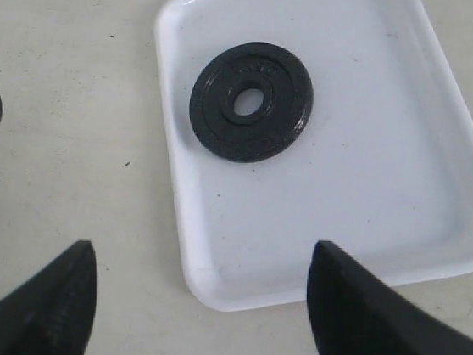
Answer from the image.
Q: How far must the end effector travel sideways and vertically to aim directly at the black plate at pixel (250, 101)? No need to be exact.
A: 4 cm to the right, 0 cm up.
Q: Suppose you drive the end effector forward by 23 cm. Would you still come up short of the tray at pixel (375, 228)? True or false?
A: False.
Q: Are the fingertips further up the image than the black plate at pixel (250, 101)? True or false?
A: False.
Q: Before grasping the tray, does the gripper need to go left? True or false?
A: False.
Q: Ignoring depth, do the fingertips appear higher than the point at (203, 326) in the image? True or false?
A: True.
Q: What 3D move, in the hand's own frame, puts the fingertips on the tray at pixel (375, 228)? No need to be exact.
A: 11 cm to the right, 6 cm down, 13 cm forward.
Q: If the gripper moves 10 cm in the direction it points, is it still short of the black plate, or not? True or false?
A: True.
